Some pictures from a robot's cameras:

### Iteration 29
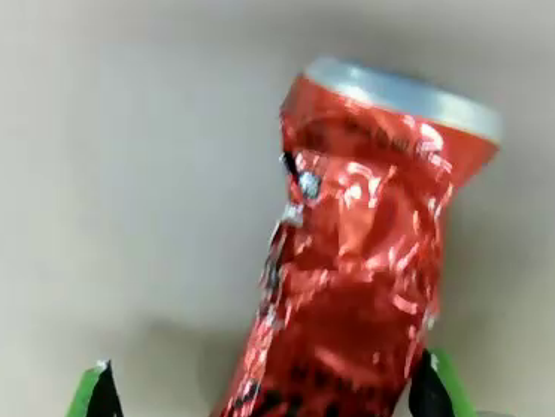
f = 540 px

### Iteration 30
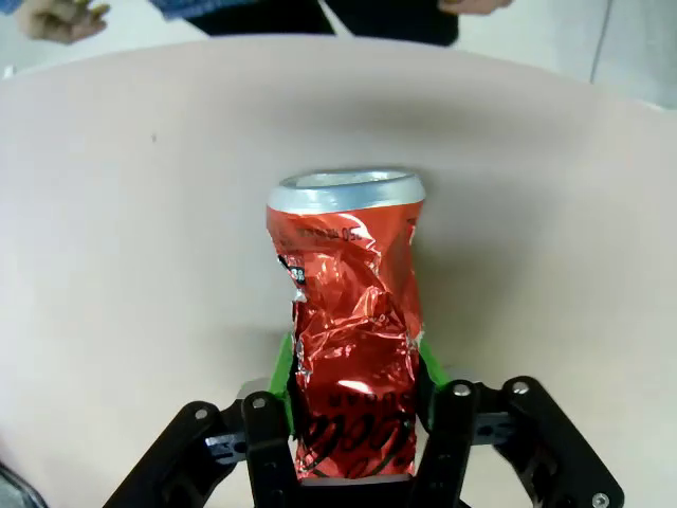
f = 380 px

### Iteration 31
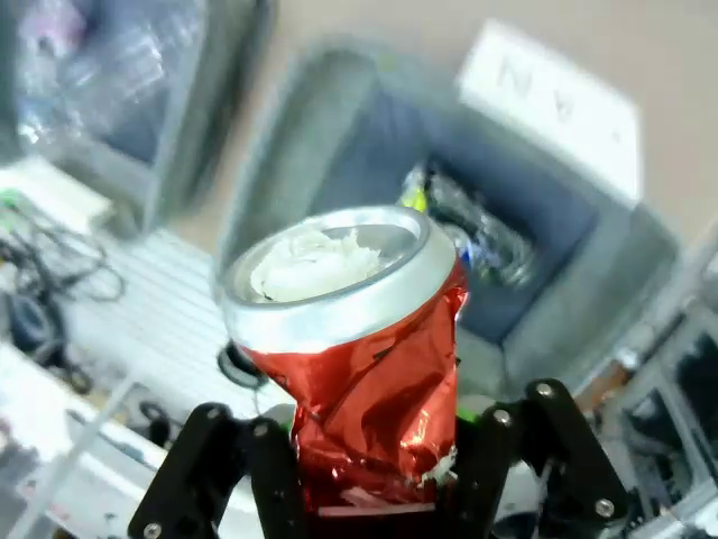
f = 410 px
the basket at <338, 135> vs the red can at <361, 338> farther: the basket
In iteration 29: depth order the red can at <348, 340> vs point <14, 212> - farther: point <14, 212>
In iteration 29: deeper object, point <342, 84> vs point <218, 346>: point <218, 346>
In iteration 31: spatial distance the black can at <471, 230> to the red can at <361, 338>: 24 cm
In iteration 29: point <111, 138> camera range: 14 cm
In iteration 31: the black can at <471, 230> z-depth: 31 cm
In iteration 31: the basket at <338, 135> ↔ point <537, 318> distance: 24 cm
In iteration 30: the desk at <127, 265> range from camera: 14 cm
